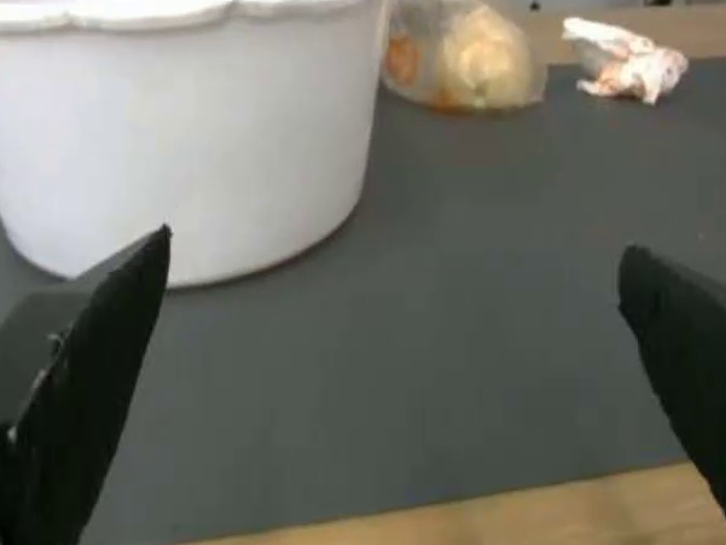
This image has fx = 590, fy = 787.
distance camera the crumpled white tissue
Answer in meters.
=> 0.478 meters
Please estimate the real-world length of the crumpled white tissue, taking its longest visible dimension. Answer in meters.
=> 0.080 meters
